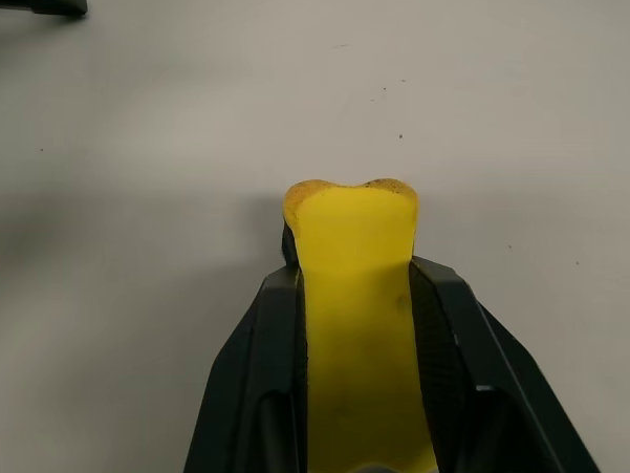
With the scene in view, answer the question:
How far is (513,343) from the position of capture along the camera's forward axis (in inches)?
2.63

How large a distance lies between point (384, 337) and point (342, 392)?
1.5 centimetres

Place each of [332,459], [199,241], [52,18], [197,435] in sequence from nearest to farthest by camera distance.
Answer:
[197,435]
[332,459]
[199,241]
[52,18]

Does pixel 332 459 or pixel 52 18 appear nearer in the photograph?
pixel 332 459

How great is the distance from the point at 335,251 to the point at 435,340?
0.104ft

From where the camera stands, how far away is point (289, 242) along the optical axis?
0.330 ft

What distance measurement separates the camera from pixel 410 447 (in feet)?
0.263

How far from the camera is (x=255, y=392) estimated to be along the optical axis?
6.1 centimetres

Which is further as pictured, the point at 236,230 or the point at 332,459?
the point at 236,230

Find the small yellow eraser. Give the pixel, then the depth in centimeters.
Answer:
(351, 228), 9.9 centimeters

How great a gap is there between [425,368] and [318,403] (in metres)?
0.022

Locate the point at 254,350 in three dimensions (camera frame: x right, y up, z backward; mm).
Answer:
(-10, -18, -66)

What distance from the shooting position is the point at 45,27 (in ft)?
0.507

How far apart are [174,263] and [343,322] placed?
5.0 cm

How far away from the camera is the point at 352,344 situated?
87mm

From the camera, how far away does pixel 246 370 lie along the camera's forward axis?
64mm

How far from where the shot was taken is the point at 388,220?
101 millimetres

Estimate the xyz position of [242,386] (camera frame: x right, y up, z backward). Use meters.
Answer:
(-0.011, -0.023, -0.062)
